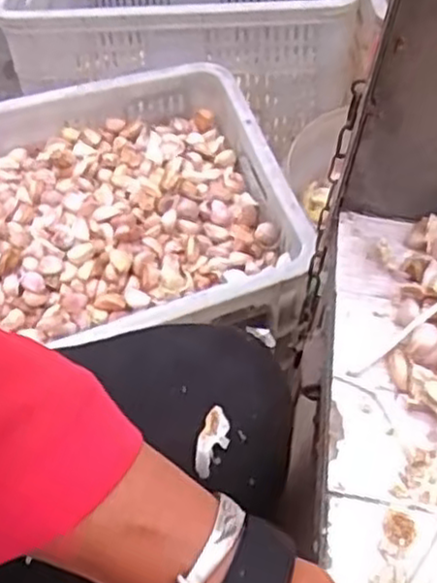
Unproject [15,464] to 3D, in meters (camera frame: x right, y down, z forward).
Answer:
(-0.070, 0.059, 0.242)

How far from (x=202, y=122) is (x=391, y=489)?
2.079 feet

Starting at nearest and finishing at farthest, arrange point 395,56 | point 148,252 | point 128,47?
point 395,56, point 148,252, point 128,47

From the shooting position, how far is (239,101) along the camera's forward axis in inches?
34.04

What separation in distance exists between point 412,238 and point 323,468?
181mm

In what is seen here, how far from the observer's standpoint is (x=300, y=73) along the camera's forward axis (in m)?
1.091

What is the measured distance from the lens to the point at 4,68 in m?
1.407

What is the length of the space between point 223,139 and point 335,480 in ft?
1.913

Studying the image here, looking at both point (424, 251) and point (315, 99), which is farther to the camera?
point (315, 99)

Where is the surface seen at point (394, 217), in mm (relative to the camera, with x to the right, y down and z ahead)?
(128, -54, 514)

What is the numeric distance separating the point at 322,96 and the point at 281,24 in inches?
7.83

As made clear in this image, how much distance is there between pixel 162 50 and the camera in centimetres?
104.3

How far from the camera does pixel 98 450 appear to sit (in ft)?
0.846

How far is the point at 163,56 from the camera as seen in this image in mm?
1059

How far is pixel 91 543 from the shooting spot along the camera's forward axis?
256mm

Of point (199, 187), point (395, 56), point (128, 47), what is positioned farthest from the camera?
point (128, 47)

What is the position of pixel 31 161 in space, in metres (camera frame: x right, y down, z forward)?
(-0.233, -0.162, 0.846)

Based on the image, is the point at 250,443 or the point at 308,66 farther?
the point at 308,66

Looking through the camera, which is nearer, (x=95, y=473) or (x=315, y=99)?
(x=95, y=473)

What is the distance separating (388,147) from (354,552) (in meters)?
0.251

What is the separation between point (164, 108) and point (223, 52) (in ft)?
0.588

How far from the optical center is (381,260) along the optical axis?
486 mm

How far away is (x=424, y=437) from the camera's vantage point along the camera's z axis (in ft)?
1.393
